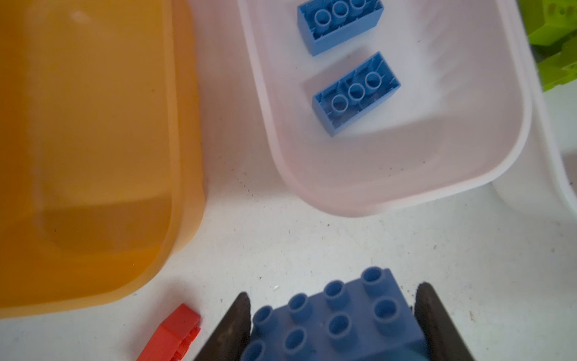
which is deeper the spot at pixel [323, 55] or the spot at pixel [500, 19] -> the spot at pixel [323, 55]
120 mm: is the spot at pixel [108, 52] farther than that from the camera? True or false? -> true
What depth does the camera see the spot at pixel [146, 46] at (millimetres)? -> 206 mm
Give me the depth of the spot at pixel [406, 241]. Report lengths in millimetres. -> 189 mm
